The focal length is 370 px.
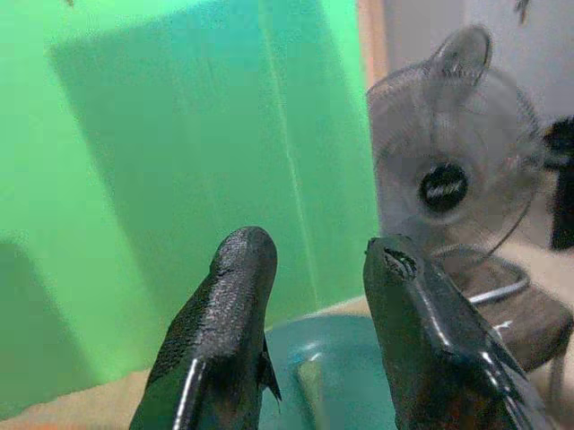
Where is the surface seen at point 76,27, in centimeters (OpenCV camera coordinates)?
(-16.3, -14.3, 27.8)

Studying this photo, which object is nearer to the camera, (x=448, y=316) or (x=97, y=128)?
(x=448, y=316)

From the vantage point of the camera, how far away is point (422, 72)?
0.640 metres

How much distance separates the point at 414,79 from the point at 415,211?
0.787ft

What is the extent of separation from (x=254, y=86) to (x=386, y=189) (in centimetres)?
42.2

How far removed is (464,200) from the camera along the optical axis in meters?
0.686

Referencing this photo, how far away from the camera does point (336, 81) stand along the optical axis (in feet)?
1.124

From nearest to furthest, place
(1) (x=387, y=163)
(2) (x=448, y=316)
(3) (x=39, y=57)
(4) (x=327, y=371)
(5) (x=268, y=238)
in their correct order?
(2) (x=448, y=316)
(5) (x=268, y=238)
(3) (x=39, y=57)
(4) (x=327, y=371)
(1) (x=387, y=163)

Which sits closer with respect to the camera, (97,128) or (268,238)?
(268,238)

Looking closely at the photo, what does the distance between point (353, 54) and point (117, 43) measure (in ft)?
0.666

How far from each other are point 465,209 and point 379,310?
2.271 feet

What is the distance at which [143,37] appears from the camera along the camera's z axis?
291 mm

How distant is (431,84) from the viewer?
644 mm

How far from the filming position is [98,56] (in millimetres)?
289

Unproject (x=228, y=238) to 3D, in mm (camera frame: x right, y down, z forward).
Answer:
(-15, 6, 89)

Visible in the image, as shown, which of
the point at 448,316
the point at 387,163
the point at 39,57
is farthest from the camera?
the point at 387,163

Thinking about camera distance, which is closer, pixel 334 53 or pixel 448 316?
pixel 448 316

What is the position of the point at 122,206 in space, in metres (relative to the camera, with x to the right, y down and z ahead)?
(-0.152, -0.006, 0.333)

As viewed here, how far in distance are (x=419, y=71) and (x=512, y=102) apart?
19.1 centimetres

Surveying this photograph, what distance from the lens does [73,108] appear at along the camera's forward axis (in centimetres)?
29.6

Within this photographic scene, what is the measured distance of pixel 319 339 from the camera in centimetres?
36.0

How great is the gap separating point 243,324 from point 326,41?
12.53 inches

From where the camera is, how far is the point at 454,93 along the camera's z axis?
651mm
